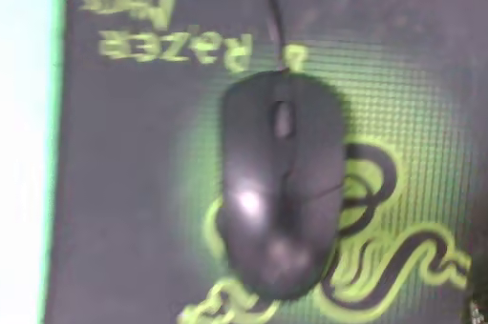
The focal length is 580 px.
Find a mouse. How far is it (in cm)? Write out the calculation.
Position in the image: (281, 122)
Endpoints: (278, 299), (284, 72)
Size in the image = √((284 − 278)² + (299 − 72)²) = 227 px
Real size ≈ 10.8 cm
Depth = focal length × real size ÷ size in the image = 580 × 10.8 ÷ 227 = 27.6 cm
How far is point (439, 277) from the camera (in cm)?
29.3
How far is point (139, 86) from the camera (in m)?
0.291
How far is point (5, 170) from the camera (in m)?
0.297
